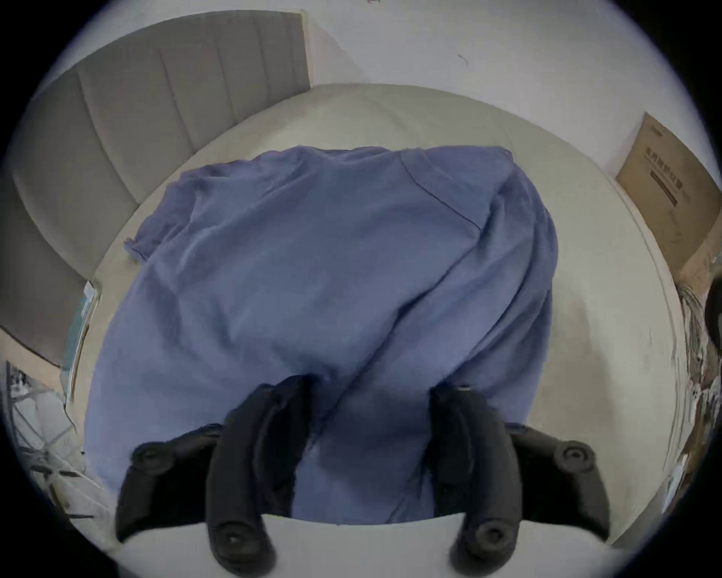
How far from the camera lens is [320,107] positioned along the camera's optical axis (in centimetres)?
33.7

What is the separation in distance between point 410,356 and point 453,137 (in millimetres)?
309

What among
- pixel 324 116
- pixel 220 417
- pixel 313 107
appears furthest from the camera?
pixel 313 107

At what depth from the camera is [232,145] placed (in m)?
0.259

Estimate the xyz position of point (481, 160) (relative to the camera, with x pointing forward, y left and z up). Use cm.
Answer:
(16.8, -12.2, 13.1)

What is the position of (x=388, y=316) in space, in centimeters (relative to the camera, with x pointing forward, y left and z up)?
(13.7, -1.8, -1.7)

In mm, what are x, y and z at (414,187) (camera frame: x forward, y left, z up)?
(182, -50, 96)

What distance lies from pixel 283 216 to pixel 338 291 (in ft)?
0.317

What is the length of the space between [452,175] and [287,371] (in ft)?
0.728

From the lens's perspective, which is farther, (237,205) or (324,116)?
(324,116)

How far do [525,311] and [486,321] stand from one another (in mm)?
46

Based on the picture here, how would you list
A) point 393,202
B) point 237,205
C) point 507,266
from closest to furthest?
point 507,266
point 393,202
point 237,205

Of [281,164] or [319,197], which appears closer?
[319,197]

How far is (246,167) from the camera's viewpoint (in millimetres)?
240

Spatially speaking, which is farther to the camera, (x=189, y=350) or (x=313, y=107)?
(x=313, y=107)

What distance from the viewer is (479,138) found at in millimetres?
254

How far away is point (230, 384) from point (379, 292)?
12.9cm

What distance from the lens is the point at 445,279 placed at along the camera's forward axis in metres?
0.145

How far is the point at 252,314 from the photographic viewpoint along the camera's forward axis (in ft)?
0.480

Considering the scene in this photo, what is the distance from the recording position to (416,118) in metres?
0.283

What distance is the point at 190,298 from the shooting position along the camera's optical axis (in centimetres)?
15.4

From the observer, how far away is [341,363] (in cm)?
12.9

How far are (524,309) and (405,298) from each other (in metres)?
0.105
